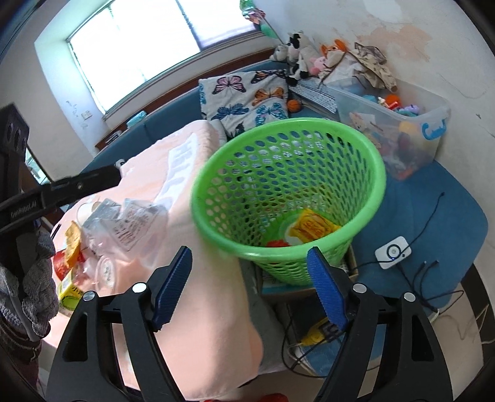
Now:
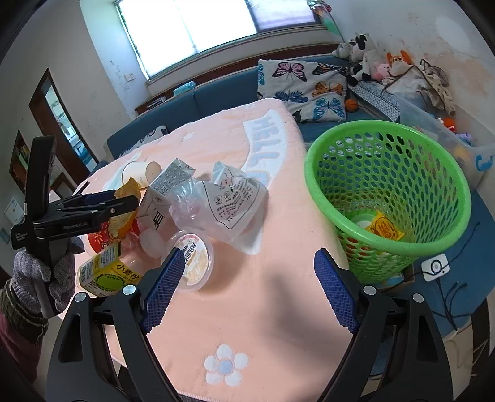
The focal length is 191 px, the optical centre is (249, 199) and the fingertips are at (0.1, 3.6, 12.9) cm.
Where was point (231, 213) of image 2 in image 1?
[130, 239]
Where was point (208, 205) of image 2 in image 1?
[109, 235]
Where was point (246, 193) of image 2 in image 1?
[142, 220]
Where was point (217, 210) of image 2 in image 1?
[118, 238]
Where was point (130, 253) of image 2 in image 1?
[80, 277]
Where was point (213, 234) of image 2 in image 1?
[118, 257]
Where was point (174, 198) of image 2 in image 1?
[93, 233]
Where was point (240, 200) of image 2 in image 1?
[138, 227]
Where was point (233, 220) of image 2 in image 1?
[130, 244]
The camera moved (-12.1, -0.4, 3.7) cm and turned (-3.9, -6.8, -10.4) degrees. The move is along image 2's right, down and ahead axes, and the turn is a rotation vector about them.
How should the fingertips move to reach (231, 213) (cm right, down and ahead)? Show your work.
Match in image 1: (130, 239)
Lens distortion: too large to triangulate
Estimated depth ≈ 19.7 cm
Right of the camera = (x - centre x) × depth / focal length = (231 - 249) × 19.7 / 191 = -1.9 cm
Down from the camera = (y - centre y) × depth / focal length = (213 - 199) × 19.7 / 191 = 1.4 cm
From the fingertips = (right, down, depth) - fingertips = (-1.9, 1.4, 19.7) - (0.1, 3.6, 12.9) = (-2.0, -2.2, 6.8) cm
If I closed now, would that point be between the fingertips? no
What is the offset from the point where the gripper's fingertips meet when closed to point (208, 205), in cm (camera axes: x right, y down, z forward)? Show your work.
Match in image 1: (109, 235)
Lens distortion: too large to triangulate
Estimated depth ≈ 17.8 cm
Right of the camera = (x - centre x) × depth / focal length = (208 - 249) × 17.8 / 191 = -3.8 cm
Down from the camera = (y - centre y) × depth / focal length = (205 - 199) × 17.8 / 191 = 0.6 cm
From the fingertips = (right, down, depth) - fingertips = (-3.8, 0.6, 17.8) - (0.1, 3.6, 12.9) = (-3.9, -3.0, 4.9) cm
If I closed now, would that point be between the fingertips? no
